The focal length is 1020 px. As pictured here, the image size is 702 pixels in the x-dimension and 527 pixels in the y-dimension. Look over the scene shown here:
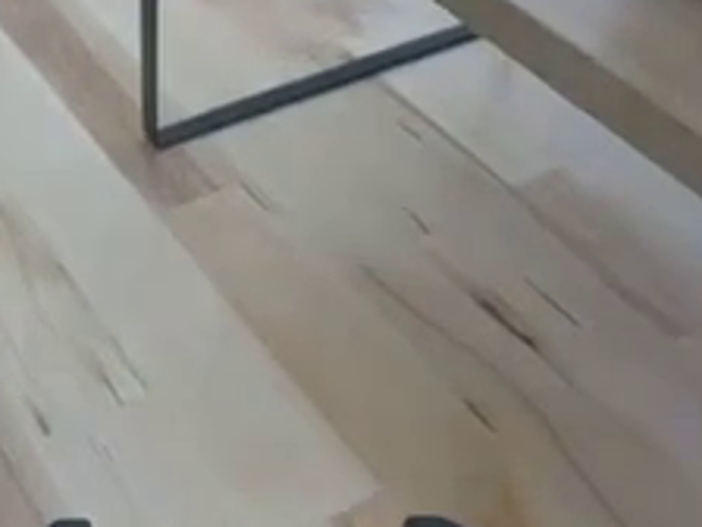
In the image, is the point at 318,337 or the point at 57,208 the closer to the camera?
the point at 318,337

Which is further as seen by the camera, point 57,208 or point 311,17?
point 311,17

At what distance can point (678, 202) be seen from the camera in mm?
438

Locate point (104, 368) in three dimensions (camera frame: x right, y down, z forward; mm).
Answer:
(-84, 36, 341)

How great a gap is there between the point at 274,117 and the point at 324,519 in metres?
0.20

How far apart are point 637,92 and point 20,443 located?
0.675 ft

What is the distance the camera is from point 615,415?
353mm

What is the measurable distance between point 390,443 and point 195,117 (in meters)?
0.18

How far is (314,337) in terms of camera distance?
0.36 meters

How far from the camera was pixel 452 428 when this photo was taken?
13.43 inches

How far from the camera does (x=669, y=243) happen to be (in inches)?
16.53

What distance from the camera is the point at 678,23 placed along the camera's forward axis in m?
0.24

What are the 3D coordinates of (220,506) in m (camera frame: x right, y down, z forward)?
(-0.040, 0.074, 0.307)

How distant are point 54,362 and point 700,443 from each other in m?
0.21

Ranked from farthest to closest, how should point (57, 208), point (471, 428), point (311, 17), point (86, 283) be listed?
1. point (311, 17)
2. point (57, 208)
3. point (86, 283)
4. point (471, 428)

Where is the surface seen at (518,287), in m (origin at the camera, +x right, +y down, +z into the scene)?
(0.059, 0.010, 0.392)

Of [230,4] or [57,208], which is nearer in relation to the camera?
[57,208]

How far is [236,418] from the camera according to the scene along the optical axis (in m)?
0.33

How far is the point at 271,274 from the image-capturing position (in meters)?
0.38

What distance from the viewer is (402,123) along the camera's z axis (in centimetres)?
45.9

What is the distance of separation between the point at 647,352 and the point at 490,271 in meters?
0.06

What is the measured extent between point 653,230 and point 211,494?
8.24 inches

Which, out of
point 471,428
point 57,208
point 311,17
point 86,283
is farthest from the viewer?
point 311,17
